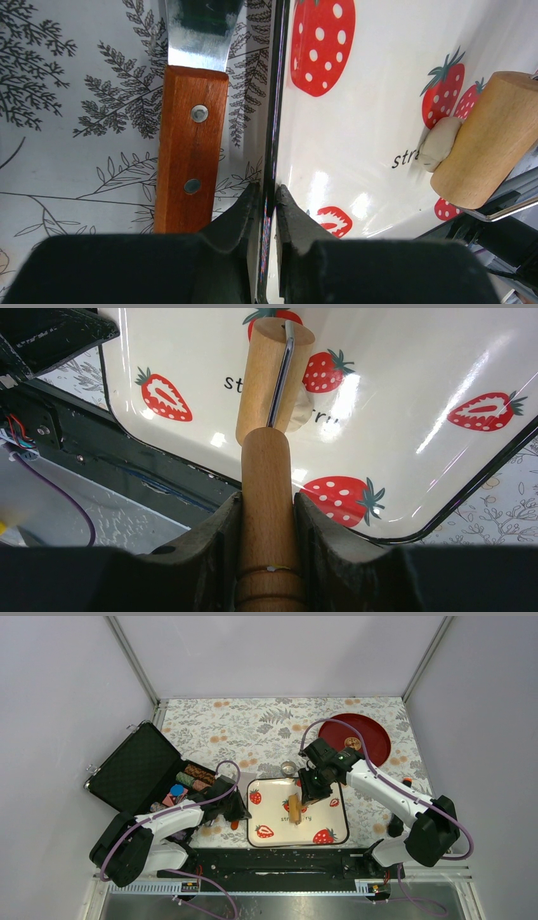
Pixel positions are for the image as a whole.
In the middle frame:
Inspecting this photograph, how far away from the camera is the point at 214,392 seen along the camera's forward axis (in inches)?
10.23

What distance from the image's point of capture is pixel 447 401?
0.671 feet

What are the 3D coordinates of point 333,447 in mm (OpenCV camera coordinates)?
(58, -15, 256)

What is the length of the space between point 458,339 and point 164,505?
1.232ft

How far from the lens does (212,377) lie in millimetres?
251

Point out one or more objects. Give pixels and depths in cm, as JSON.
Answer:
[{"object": "dough", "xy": [300, 417], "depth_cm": 23.9}, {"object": "roller barrel", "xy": [272, 377], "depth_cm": 17.2}]

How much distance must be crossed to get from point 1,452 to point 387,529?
0.595 metres

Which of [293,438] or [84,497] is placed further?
[84,497]

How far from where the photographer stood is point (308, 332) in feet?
0.590

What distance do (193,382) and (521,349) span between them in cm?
25.0

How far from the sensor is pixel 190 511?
37.8 cm

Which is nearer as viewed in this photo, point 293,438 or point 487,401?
point 487,401

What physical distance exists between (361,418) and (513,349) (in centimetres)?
10.4

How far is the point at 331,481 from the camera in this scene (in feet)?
0.916

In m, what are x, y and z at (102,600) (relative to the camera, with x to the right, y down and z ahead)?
(-0.021, 0.017, 0.035)

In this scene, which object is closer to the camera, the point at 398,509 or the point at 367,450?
the point at 367,450

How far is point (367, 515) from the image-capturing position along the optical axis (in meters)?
0.290

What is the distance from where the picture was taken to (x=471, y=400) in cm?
19.9
